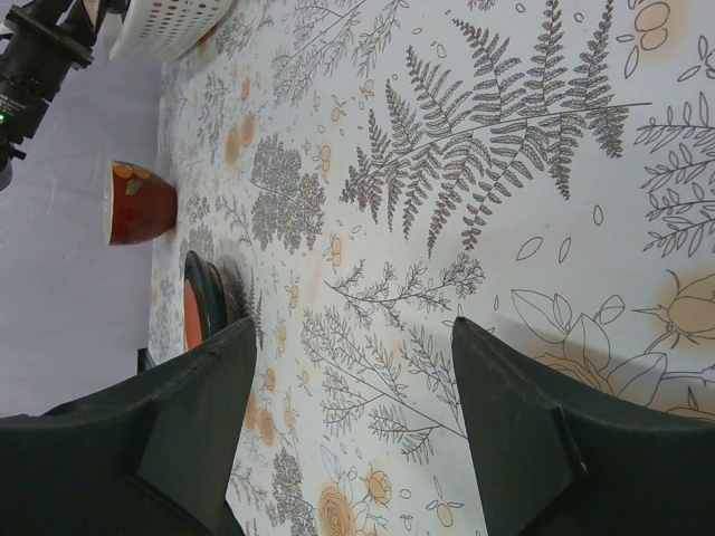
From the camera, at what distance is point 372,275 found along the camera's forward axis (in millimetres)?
233

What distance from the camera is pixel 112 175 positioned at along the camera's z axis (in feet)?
1.743

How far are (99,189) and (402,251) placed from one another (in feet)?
2.214

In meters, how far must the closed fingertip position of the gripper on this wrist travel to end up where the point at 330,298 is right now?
0.119

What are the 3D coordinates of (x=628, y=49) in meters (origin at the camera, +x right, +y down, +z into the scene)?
(0.081, -0.067, 0.130)

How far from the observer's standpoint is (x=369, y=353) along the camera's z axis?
0.771 feet

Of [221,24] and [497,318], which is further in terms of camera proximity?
[221,24]

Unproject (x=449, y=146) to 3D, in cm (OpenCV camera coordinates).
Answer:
(3.9, -5.4, 18.8)

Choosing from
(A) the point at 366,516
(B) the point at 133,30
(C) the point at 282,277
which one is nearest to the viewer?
(A) the point at 366,516

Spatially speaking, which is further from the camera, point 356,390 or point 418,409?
point 356,390

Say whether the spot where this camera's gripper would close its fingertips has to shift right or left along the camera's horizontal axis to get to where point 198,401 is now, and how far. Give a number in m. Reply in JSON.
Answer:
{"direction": "left", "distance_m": 0.033}

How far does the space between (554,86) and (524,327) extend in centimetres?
8.4

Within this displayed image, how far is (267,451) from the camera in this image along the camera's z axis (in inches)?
13.51

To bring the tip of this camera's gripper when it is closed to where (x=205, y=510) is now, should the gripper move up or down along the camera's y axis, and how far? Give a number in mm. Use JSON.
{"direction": "down", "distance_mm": 35}

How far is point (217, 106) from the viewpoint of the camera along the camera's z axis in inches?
17.89

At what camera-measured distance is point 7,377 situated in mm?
694

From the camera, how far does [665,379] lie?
4.78 inches

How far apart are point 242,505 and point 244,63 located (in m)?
0.394

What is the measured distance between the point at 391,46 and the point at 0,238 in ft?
2.313

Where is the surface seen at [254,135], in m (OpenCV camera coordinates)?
(-0.088, -0.116, 0.370)

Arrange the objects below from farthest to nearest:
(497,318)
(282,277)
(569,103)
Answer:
(282,277) → (497,318) → (569,103)

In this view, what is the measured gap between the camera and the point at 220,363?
0.359 ft

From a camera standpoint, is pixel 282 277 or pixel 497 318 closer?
pixel 497 318

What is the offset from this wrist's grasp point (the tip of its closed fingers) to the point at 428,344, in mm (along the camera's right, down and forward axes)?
(33, 13, 49)

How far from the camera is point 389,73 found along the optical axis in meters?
0.222

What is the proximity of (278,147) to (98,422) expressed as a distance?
29.3cm

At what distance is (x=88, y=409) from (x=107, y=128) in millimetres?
760
